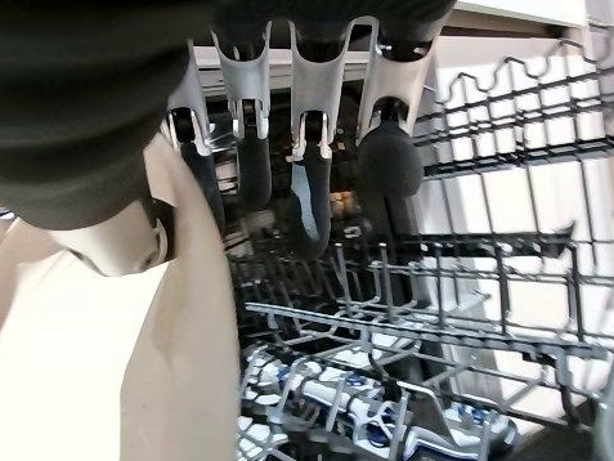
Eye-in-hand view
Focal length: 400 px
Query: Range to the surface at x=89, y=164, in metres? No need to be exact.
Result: 0.06 metres
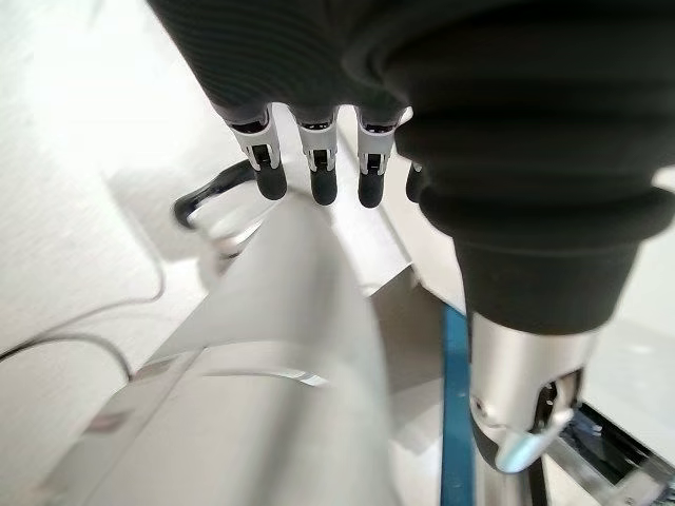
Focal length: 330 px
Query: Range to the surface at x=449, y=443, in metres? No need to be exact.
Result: 0.40 metres
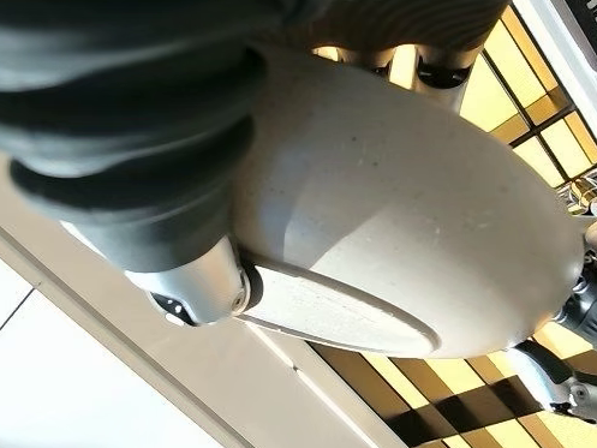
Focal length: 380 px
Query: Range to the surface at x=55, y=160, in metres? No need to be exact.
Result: 0.05 metres
